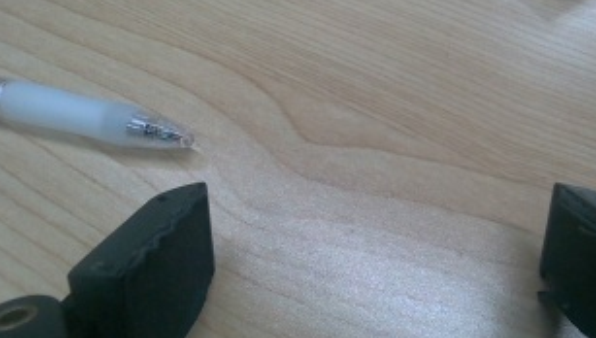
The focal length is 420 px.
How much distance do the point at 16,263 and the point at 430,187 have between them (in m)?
0.11

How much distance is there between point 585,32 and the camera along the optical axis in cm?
13.3

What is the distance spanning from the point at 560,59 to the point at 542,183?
0.05 m

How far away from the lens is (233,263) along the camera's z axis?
0.10 m

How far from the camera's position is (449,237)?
0.336 feet

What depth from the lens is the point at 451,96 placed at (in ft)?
0.41

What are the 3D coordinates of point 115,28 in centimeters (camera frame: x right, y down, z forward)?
(-6.1, -4.8, 15.1)

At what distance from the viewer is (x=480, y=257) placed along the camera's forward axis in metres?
0.10

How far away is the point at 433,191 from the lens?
109 millimetres

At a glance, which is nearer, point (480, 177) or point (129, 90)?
point (480, 177)

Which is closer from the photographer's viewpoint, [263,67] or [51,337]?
[51,337]

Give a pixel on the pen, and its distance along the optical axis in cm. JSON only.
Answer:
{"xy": [55, 111], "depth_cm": 12.2}

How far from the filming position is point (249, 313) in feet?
0.32

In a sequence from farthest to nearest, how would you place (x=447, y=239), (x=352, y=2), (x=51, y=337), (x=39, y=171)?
(x=352, y=2), (x=39, y=171), (x=447, y=239), (x=51, y=337)

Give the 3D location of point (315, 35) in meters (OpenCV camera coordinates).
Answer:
(0.006, -0.044, 0.141)

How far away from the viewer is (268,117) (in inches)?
4.96

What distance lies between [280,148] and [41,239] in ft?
0.21
